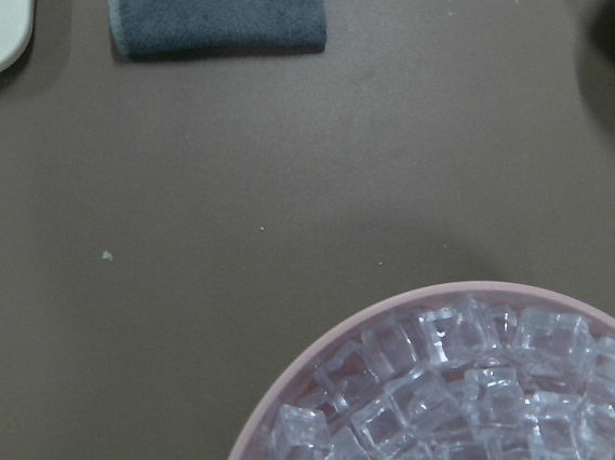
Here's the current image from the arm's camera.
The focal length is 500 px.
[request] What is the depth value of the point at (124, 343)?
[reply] Along the camera's viewing axis, the point at (124, 343) is 26.9 centimeters out.
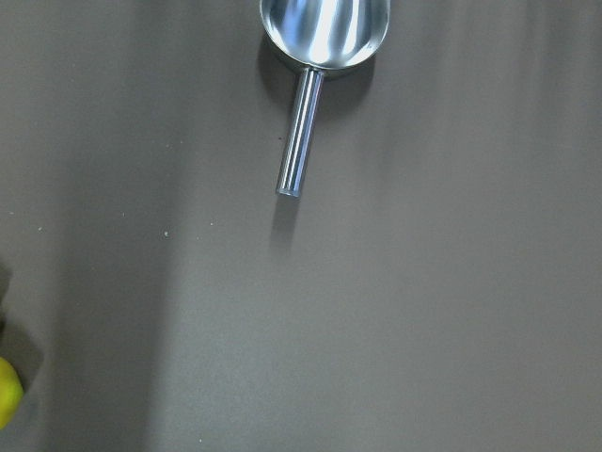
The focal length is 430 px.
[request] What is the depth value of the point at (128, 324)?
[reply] Along the camera's viewing axis, the point at (128, 324) is 35.4 centimeters out.
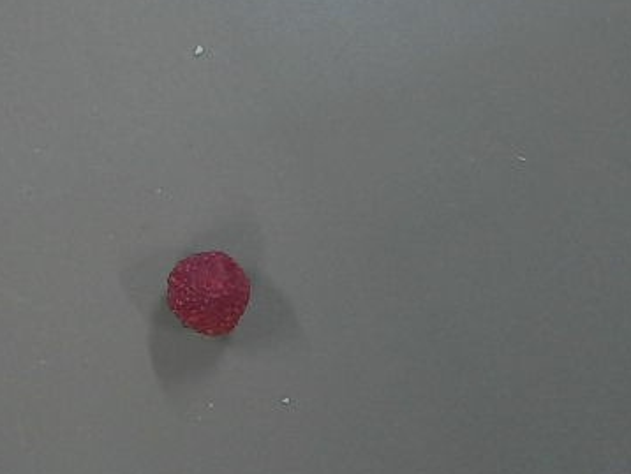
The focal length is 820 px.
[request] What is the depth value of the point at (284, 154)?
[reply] Along the camera's viewing axis, the point at (284, 154) is 34.6 centimeters out.
